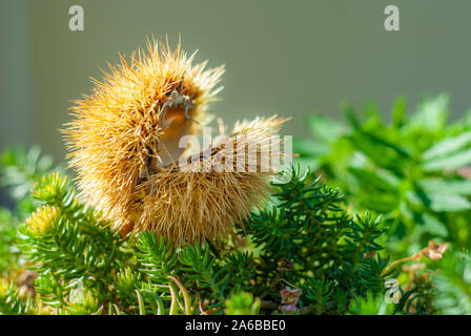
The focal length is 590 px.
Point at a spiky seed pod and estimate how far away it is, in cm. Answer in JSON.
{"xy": [152, 150], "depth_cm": 20.9}
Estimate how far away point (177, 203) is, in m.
0.205
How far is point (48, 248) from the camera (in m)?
0.213
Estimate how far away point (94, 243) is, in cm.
22.6
